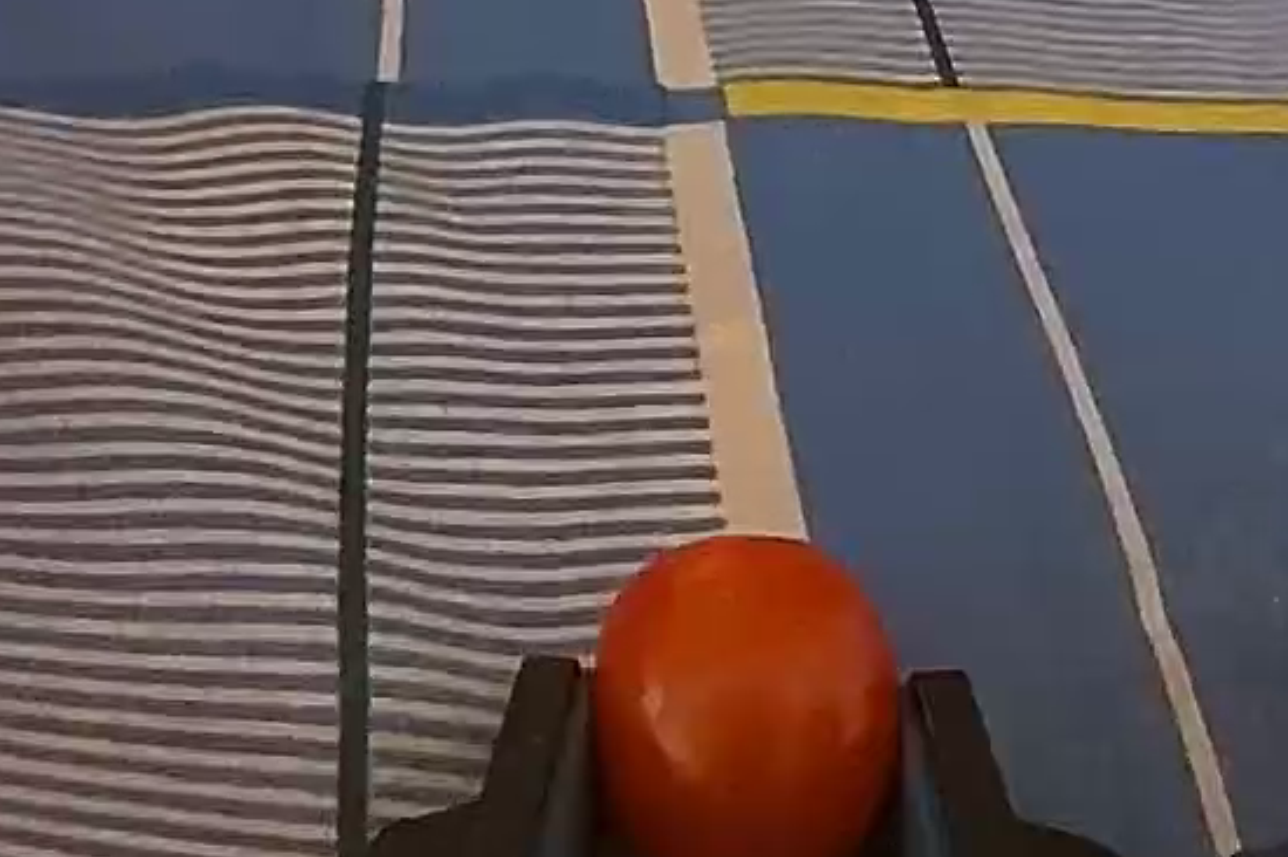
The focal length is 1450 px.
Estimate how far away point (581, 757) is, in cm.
10.5
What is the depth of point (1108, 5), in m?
0.21
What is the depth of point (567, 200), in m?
0.17
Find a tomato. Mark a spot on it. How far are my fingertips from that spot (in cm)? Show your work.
Where the fingertips would meet: pixel (733, 707), depth ≈ 13.1 cm
Tomato: pixel (741, 661), depth ≈ 10.7 cm
Forward = object depth - fingertip depth = 10.7 - 13.1 = -2.4 cm
Right of the fingertips ≈ 0.1 cm
Down from the fingertips ≈ -1.0 cm
Straight-line distance = √(forward² + right² + down²) = √((-2.4)² + 0.1² + (-1.0)²) = 2.6 cm
